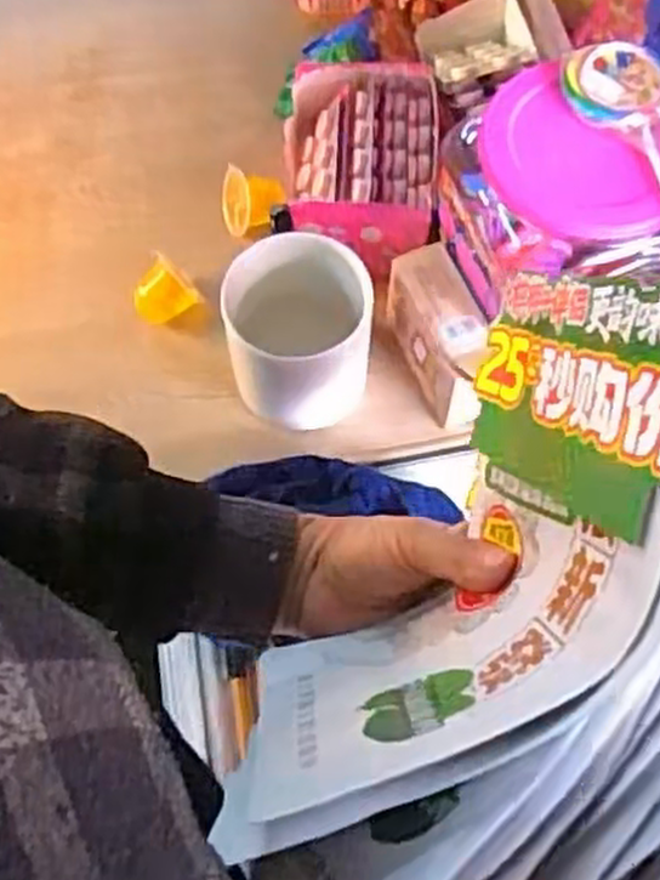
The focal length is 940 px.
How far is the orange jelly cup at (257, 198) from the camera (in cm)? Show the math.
Edge pixels: (236, 165), (236, 239)
Actual size ≈ 5.2 cm
Size in the image = 239 - 165 = 74 px
Depth = focal length × actual size / size in the image = 940 × 5.2 / 74 = 66.1 cm
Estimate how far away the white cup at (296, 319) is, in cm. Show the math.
Edge pixels: (296, 231), (296, 431)
Actual size ≈ 12.4 cm
Size in the image = 431 - 231 = 200 px
Depth = focal length × actual size / size in the image = 940 × 12.4 / 200 = 58.3 cm
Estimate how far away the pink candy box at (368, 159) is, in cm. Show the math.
Edge pixels: (376, 64), (376, 283)
Actual size ≈ 15.3 cm
Size in the image = 283 - 64 = 219 px
Depth = focal length × actual size / size in the image = 940 × 15.3 / 219 = 65.7 cm
